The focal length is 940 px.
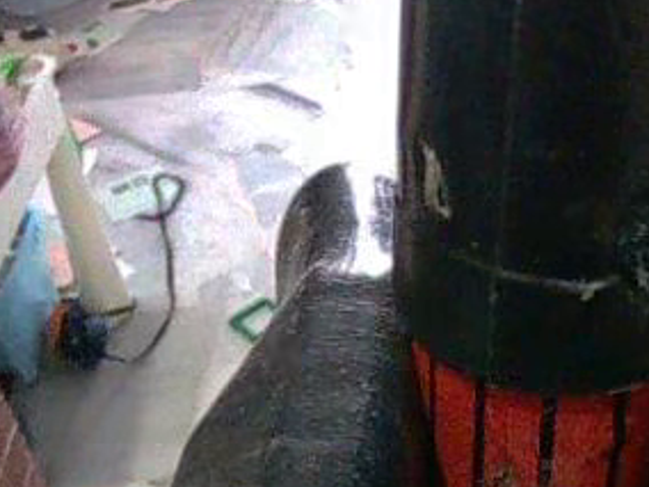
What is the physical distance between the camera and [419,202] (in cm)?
6.2

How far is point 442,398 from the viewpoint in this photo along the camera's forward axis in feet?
0.223

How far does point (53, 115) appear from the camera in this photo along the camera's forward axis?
1.230 m

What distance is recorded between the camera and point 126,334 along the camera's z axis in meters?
1.409

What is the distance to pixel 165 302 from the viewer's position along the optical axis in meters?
1.453

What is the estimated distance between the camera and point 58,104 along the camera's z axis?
1242 mm

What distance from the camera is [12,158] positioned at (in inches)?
39.06

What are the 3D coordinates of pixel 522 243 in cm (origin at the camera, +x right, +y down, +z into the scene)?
(1.3, 0.0, 5.8)

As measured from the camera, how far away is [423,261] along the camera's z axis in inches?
2.50

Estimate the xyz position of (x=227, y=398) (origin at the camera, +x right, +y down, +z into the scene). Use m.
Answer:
(-0.008, 0.013, 0.084)

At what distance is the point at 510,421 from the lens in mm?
65

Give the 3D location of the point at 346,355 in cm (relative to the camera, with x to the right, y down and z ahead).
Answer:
(0.2, 0.8, 6.9)
